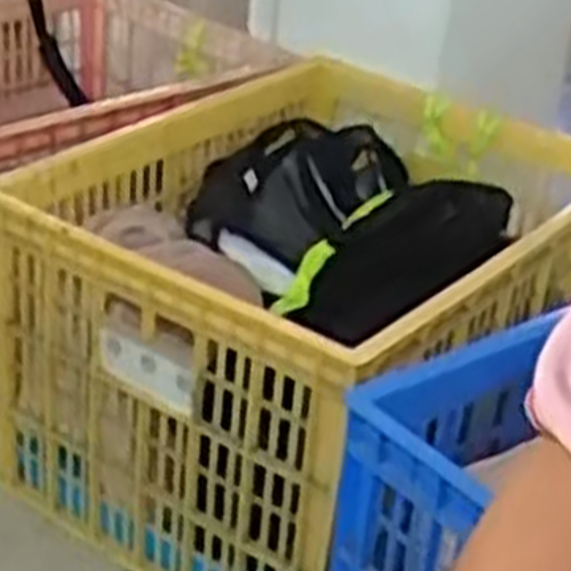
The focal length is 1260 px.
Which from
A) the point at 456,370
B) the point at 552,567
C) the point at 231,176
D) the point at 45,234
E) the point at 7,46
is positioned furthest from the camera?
the point at 7,46

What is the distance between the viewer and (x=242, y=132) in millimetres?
2117

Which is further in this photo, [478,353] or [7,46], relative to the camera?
[7,46]

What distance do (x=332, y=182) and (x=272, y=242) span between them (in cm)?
19.5

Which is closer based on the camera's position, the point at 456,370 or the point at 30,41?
the point at 456,370

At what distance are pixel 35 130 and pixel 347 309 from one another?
565 millimetres

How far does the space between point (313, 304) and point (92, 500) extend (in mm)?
441

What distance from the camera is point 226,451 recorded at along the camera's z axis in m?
1.635

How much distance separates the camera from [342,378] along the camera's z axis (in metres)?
1.449

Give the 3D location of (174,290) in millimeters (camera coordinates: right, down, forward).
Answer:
(-139, 6, 1575)

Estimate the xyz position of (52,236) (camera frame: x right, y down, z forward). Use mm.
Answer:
(-312, -66, 1669)

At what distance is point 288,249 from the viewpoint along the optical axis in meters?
2.077

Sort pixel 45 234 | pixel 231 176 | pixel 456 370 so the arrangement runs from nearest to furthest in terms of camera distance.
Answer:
pixel 456 370, pixel 45 234, pixel 231 176

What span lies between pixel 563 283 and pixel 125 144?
720mm

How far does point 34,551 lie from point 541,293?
2.810ft

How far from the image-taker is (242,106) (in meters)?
2.118

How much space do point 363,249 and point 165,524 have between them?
499 mm

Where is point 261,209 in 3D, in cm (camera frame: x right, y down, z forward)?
(-3.9, -12.5, 205.6)

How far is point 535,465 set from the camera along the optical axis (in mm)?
374

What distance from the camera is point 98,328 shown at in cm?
169.6

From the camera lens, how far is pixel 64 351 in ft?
5.807

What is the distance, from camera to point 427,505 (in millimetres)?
1315

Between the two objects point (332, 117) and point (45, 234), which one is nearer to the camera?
point (45, 234)
